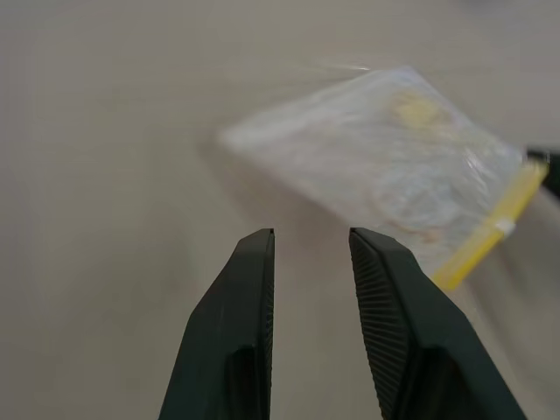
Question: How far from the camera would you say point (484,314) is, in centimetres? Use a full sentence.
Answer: From the look of it, point (484,314) is 22.3 cm from the camera.

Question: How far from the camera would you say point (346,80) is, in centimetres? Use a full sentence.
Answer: From the look of it, point (346,80) is 28.8 cm from the camera.

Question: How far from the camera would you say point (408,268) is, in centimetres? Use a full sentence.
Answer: From the look of it, point (408,268) is 7.1 cm from the camera.

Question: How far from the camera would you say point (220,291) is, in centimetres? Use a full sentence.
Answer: From the look of it, point (220,291) is 6.7 cm from the camera.

